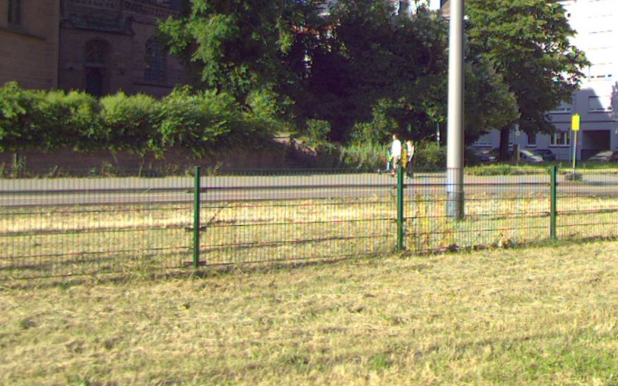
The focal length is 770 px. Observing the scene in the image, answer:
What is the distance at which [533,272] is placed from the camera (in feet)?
26.8

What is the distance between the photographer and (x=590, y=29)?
6934 cm

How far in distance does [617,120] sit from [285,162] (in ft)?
146

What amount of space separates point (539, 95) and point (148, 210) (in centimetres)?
4180

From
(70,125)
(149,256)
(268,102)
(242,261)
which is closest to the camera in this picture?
(149,256)

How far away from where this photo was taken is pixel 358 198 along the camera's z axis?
61.5ft

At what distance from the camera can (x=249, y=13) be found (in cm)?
3894

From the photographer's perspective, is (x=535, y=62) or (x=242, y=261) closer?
(x=242, y=261)

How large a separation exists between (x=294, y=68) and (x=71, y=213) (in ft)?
83.5

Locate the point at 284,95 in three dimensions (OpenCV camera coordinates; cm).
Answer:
(-115, -462, 3793)

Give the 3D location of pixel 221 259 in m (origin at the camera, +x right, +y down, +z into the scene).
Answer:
(-0.99, 0.72, 9.16)

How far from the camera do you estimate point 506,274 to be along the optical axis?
795 centimetres

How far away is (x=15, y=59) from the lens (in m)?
35.4

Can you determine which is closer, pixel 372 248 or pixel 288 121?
pixel 372 248

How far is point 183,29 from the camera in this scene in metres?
37.0

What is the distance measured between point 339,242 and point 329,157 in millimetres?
25227

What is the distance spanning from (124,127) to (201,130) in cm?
293

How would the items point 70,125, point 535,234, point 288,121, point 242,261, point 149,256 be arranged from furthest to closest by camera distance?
point 288,121, point 70,125, point 535,234, point 242,261, point 149,256

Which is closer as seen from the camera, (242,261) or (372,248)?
(242,261)

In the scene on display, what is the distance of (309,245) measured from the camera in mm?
10400

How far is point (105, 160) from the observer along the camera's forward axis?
96.5ft

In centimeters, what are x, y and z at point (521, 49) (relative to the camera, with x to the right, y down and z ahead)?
(1433, -929, 5076)

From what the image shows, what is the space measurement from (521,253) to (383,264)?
81.3 inches
